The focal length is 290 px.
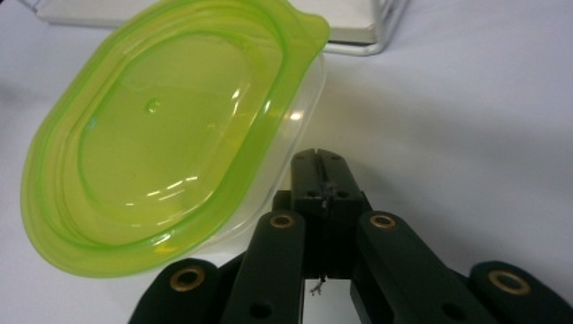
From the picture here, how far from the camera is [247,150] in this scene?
12.6cm

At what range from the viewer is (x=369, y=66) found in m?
0.142

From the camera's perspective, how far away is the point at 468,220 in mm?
100

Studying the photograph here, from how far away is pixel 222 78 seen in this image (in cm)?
16.5

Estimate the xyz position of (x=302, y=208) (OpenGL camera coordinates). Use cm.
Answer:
(0.4, -1.3, -7.9)

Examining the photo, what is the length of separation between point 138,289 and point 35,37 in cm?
36.6

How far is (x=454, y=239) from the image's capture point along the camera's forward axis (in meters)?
0.099

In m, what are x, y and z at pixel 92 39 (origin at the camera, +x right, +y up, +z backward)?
(-0.183, 0.115, -0.276)

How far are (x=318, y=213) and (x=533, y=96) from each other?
0.096 meters

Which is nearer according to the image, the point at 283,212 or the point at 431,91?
the point at 283,212

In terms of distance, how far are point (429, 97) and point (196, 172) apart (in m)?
0.111

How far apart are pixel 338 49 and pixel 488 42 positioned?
0.214 feet

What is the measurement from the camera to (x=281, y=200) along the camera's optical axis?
88 millimetres

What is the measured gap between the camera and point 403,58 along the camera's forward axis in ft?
0.447

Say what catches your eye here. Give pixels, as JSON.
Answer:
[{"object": "lime-green lid", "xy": [162, 135]}]

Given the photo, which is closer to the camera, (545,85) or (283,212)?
(283,212)

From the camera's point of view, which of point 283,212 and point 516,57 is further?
point 516,57

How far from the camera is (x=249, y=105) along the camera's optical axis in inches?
5.69
